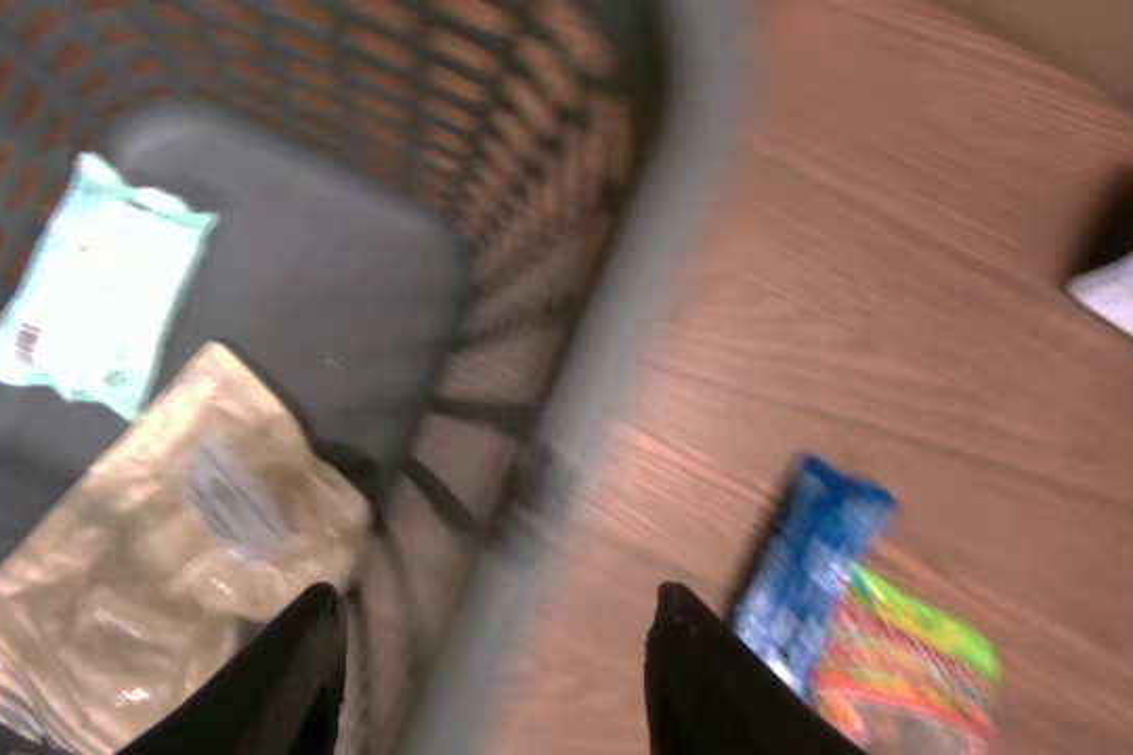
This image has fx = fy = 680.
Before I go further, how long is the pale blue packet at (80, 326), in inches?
4.9 inches
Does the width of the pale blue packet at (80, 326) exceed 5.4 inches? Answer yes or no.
No
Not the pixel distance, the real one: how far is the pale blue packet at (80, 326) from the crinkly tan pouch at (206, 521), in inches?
4.8 inches
